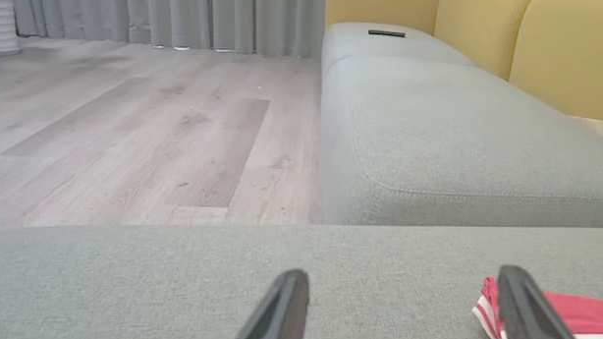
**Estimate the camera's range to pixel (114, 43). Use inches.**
Around 151.8 inches.

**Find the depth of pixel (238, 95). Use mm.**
Around 2555 millimetres.

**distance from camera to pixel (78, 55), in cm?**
Around 330.3 centimetres.

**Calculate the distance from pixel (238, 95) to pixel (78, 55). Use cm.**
Around 130.4 centimetres.

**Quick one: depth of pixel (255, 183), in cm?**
Around 149.7 centimetres.

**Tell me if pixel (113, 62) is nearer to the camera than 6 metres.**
Yes.

